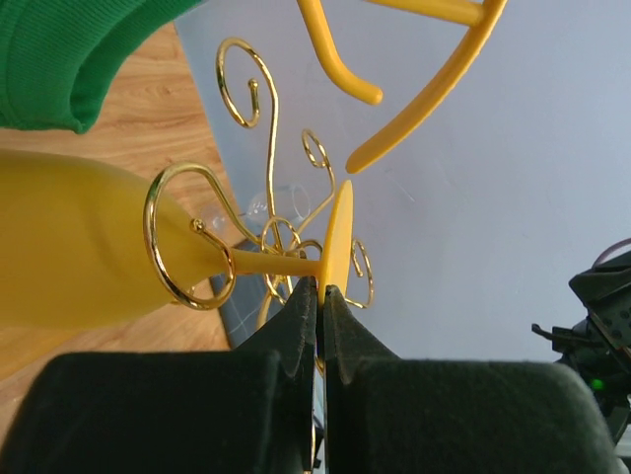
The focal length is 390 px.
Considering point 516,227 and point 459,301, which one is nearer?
point 516,227

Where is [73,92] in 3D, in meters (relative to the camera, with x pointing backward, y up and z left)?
(-0.150, 0.058, 0.098)

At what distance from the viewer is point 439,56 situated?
2.047ft

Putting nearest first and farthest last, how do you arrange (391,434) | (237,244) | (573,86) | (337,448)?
(391,434) → (337,448) → (573,86) → (237,244)

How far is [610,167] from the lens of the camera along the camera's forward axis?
0.595 metres

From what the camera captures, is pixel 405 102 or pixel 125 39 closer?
pixel 125 39

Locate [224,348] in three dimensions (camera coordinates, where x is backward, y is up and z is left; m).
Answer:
(-0.657, -0.184, 0.166)

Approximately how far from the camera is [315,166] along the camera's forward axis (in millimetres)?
751

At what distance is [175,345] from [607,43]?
2.495 ft

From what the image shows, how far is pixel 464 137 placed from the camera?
2.132 ft

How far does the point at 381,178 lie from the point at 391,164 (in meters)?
0.032

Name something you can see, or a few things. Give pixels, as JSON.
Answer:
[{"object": "wine glass rack", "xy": [147, 222]}]

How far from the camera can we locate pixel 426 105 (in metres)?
0.139

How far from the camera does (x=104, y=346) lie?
45.7 cm

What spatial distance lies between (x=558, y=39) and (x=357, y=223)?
434 millimetres

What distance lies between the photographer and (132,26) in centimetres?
12.9

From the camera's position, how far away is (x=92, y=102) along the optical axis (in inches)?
6.40

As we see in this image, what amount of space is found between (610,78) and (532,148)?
13.5 cm
